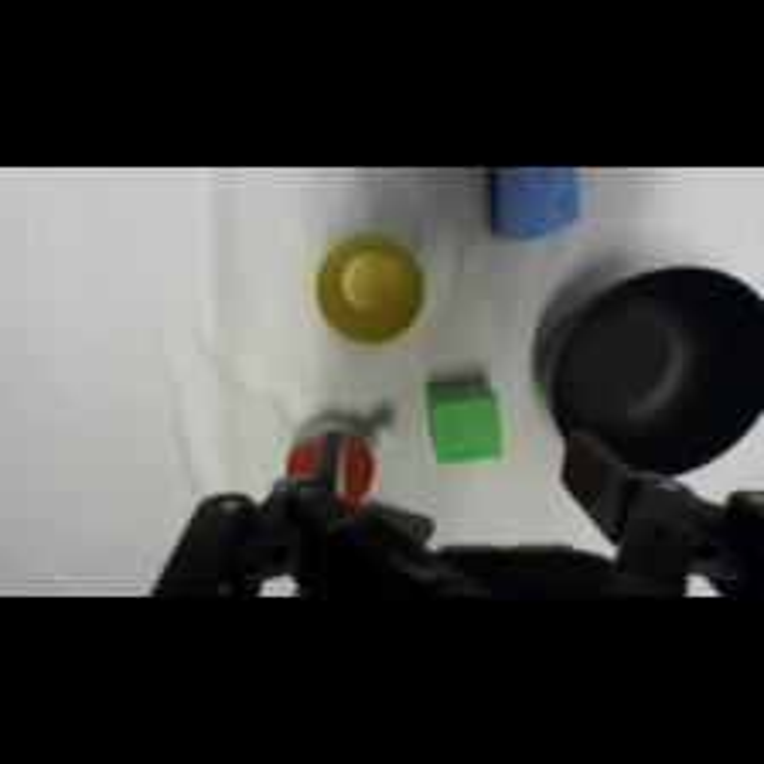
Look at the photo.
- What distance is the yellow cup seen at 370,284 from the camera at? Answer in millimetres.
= 367
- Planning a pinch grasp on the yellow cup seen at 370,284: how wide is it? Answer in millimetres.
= 91
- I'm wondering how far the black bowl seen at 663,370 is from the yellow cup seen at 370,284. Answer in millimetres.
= 279
